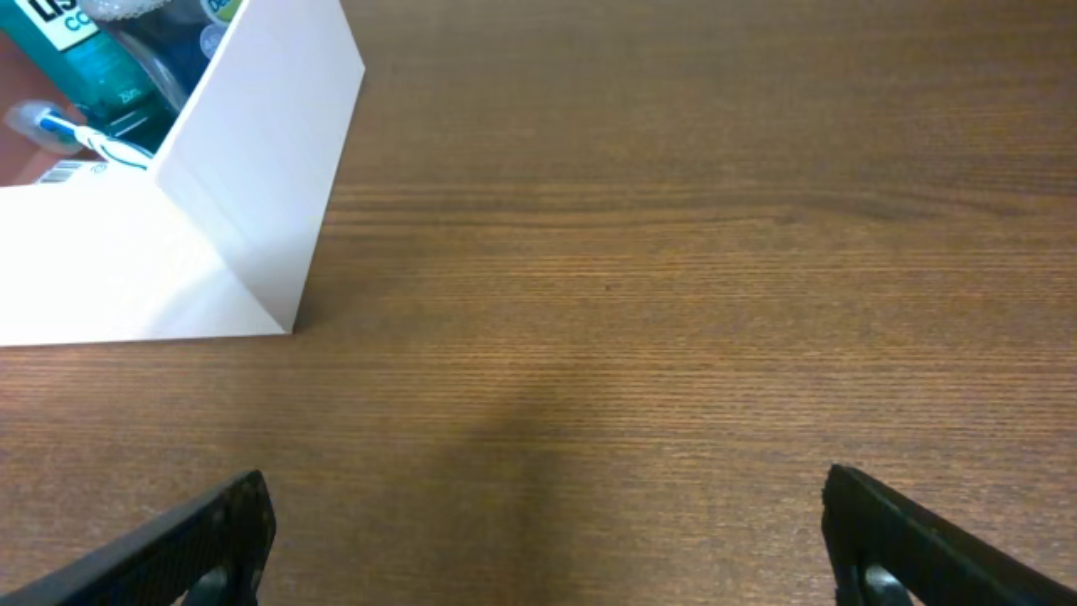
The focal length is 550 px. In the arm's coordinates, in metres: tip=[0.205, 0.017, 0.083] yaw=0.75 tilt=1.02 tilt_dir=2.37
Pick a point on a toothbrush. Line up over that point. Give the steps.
Toothbrush: pixel (36, 118)
Spot straight below the gripper: (560, 577)
Error right in the picture ≈ -0.258 m
Error up in the picture ≈ 0.203 m
Picture right, in the arm's axes = (cos(yaw), sin(yaw)) = (cos(0.75), sin(0.75)) = (0.732, 0.682)
Picture up, in the arm's axes = (-sin(yaw), cos(yaw)) = (-0.682, 0.732)
Move = error right × picture right + error up × picture up = -0.258 × (0.732, 0.682) + 0.203 × (-0.682, 0.732) = (-0.327, -0.027) m
New position = tip + move = (0.205, 0.017) + (-0.327, -0.027) = (-0.122, -0.010) m
Length of the move = √((-0.327)² + (-0.027)²) = 0.328 m
Lined up already (within 0.02 m)? 0.328 ≥ 0.02, so no
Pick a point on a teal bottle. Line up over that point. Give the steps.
Teal bottle: pixel (79, 58)
Spot straight below the gripper: (560, 577)
Error right in the picture ≈ -0.210 m
Error up in the picture ≈ 0.203 m
Picture right, in the arm's axes = (cos(yaw), sin(yaw)) = (cos(0.75), sin(0.75)) = (0.732, 0.682)
Picture up, in the arm's axes = (-sin(yaw), cos(yaw)) = (-0.682, 0.732)
Move = error right × picture right + error up × picture up = -0.210 × (0.732, 0.682) + 0.203 × (-0.682, 0.732) = (-0.292, 0.005) m
New position = tip + move = (0.205, 0.017) + (-0.292, 0.005) = (-0.087, 0.022) m
Length of the move = √((-0.292)² + 0.005²) = 0.292 m
Lined up already (within 0.02 m)? 0.292 ≥ 0.02, so no
